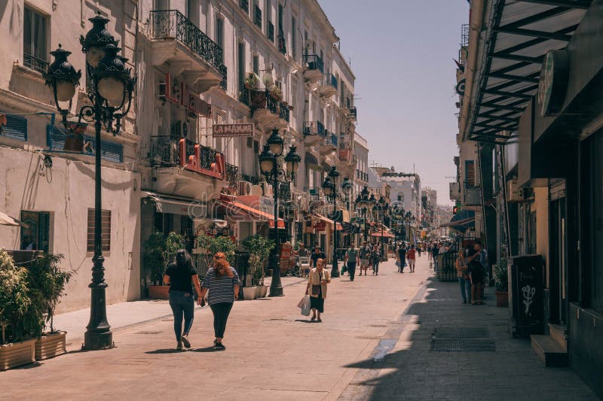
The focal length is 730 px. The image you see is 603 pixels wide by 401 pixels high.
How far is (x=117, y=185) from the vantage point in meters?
20.2

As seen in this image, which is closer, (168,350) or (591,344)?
(591,344)

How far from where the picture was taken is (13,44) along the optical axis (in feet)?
50.7

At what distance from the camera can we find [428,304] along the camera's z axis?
66.4 feet

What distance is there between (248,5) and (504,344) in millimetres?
24667

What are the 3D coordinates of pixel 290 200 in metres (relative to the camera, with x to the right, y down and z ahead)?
(-0.56, 0.00, 37.78)

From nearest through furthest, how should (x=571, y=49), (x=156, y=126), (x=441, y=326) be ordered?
(x=571, y=49) < (x=441, y=326) < (x=156, y=126)

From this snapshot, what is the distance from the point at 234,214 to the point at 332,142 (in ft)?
83.2

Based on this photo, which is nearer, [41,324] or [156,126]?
[41,324]

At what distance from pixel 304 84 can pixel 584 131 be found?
122 ft

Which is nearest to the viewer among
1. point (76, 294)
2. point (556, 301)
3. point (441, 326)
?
point (556, 301)

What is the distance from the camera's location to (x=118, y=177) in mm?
20281

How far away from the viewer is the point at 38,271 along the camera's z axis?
35.4 feet

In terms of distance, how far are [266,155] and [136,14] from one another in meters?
5.71

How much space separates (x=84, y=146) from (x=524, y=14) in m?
11.8

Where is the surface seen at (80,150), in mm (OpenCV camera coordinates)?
(-4906, -1103, 16250)

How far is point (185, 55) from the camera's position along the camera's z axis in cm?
2306

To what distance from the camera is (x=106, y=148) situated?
1980cm

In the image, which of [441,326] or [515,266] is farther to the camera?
[441,326]

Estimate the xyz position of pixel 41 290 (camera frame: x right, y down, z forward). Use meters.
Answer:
(-3.79, 1.31, 10.69)

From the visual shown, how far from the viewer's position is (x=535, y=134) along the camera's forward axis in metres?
9.89

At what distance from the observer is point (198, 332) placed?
14.0 m

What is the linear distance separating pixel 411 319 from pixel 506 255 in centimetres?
507
